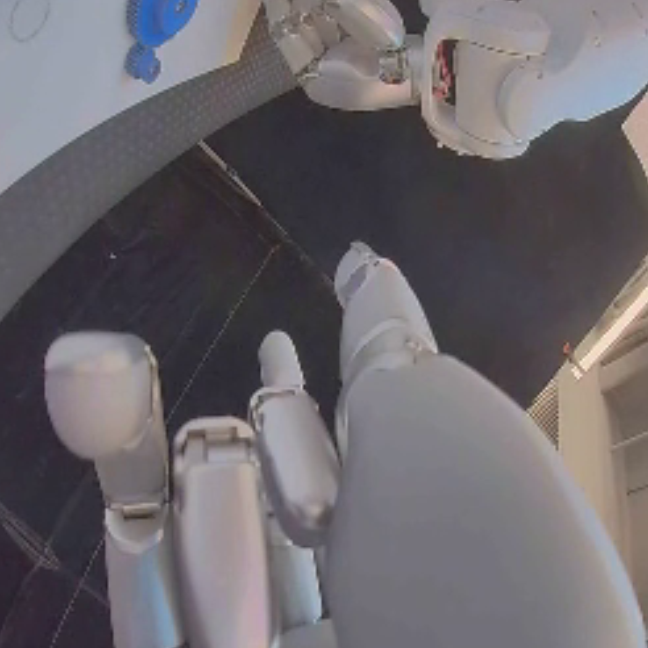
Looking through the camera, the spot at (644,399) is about 81 inches away.
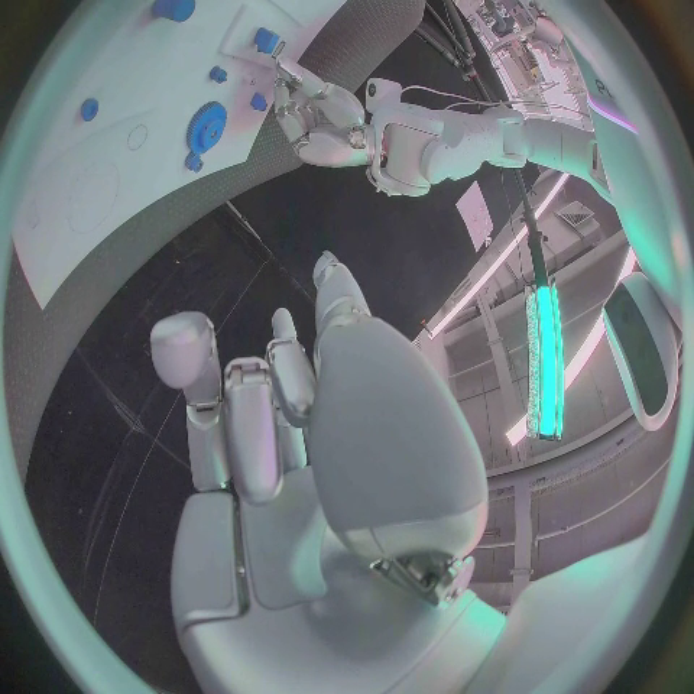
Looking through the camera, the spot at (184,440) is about 21 inches away.
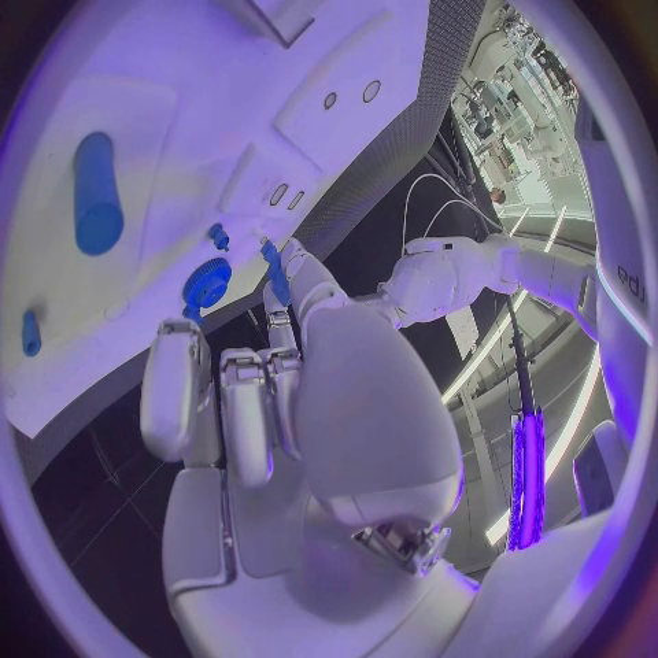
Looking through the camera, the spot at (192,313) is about 7 inches away.
